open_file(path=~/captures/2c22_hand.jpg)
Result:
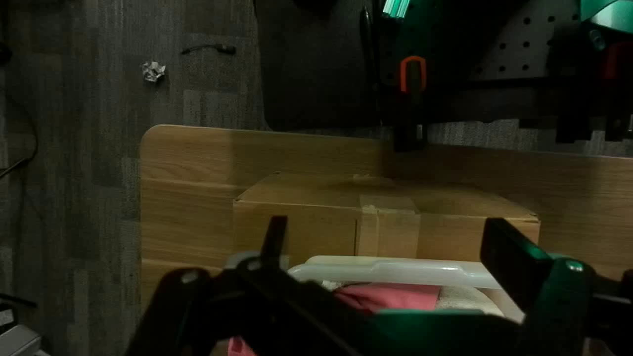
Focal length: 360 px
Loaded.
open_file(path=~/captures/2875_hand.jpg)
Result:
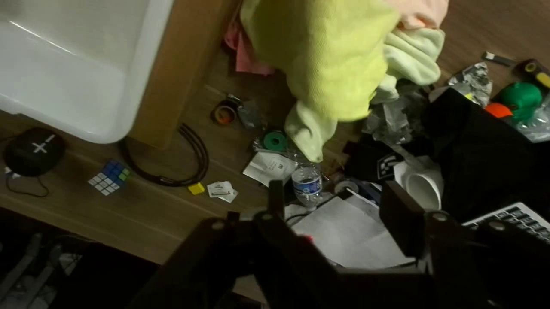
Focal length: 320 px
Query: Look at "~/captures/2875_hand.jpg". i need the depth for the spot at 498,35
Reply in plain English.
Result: It's roughly 0.55 m from the lens.
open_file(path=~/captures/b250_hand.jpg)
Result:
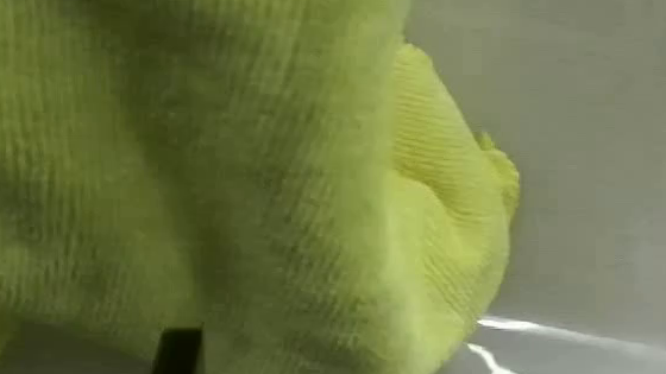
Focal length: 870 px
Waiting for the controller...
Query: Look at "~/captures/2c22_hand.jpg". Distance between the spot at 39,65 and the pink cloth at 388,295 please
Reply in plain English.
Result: roughly 1.89 m
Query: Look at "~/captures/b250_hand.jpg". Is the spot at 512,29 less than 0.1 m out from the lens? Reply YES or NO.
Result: NO
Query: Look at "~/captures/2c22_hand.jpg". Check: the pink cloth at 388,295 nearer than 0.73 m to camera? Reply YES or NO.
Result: YES
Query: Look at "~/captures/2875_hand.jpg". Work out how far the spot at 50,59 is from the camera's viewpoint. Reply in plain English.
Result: 0.33 m.
